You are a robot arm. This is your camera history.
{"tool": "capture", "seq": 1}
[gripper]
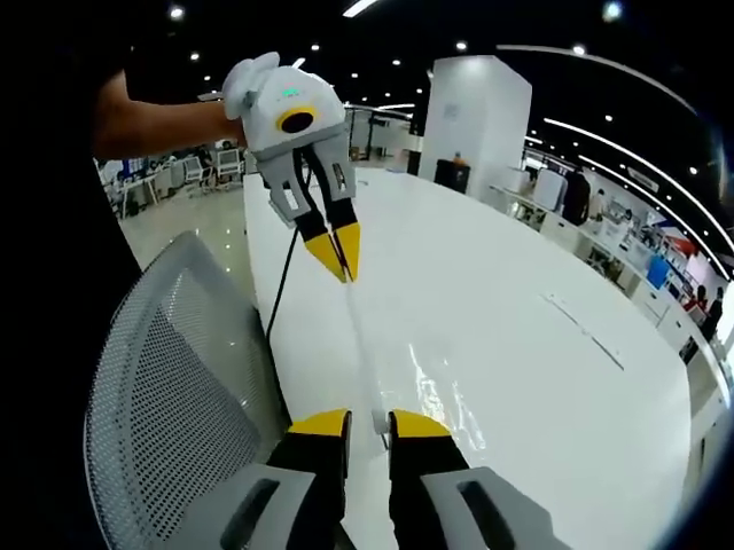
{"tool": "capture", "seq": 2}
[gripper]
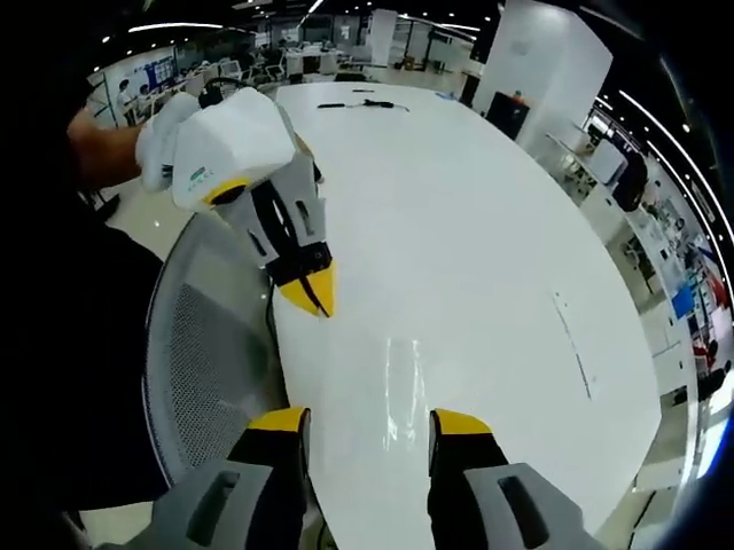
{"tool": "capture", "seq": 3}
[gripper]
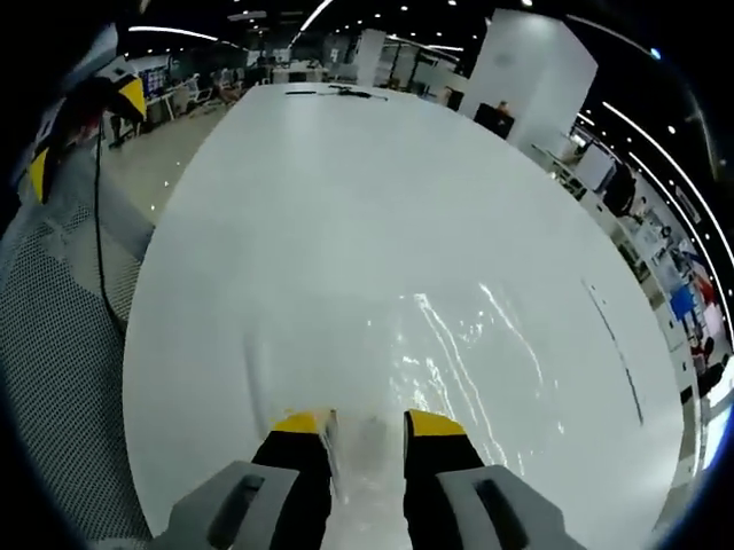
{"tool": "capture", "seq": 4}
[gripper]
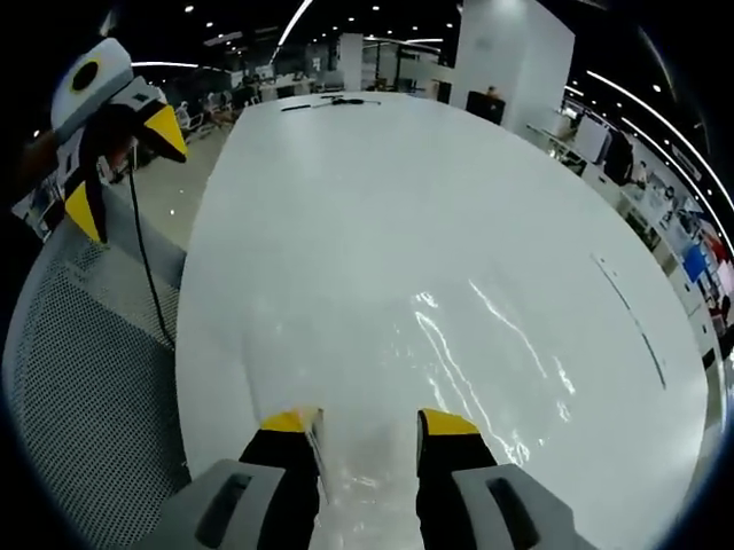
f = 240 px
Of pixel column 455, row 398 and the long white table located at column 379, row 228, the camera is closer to pixel column 455, row 398.
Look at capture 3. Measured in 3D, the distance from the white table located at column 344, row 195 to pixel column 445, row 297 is 16.3 centimetres.
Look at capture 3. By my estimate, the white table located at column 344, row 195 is 26.4 centimetres from the camera.
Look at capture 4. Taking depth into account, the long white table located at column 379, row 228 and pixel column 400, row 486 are 24.4 centimetres apart.
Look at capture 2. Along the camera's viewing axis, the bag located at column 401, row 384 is 33.2 centimetres out.
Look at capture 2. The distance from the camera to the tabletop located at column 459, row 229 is 50.2 centimetres.
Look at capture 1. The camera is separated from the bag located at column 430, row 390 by 26.8 centimetres.
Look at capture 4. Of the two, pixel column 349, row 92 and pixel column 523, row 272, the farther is pixel column 349, row 92.
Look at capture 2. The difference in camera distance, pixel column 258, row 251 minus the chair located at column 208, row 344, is -7.5 centimetres.
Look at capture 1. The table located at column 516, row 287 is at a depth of 49.1 centimetres.
